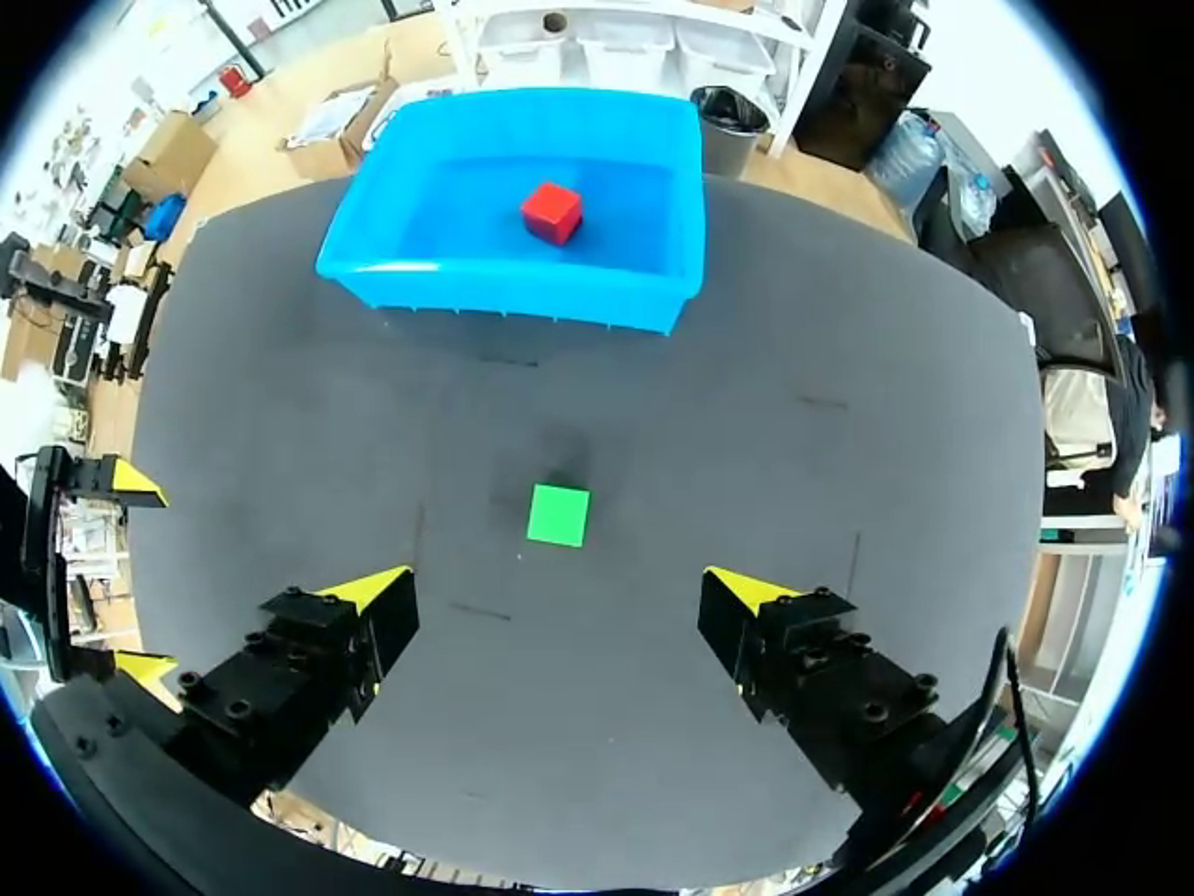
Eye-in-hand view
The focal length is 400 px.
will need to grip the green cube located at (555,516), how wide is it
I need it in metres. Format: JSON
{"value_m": 0.030}

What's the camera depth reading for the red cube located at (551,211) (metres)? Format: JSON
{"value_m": 0.221}

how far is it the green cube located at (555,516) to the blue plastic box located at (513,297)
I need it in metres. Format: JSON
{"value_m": 0.126}

